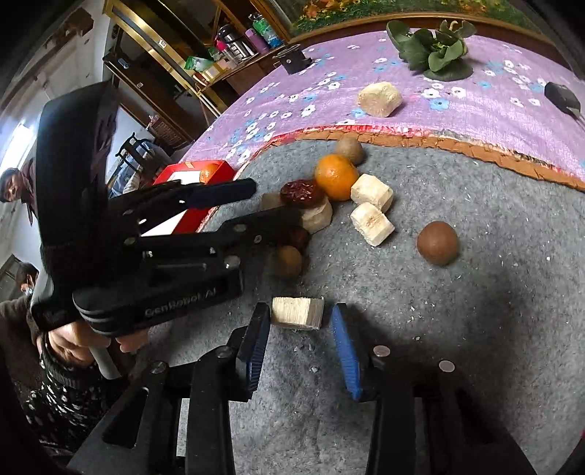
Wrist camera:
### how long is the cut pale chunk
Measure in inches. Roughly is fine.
Approximately 1 inch.

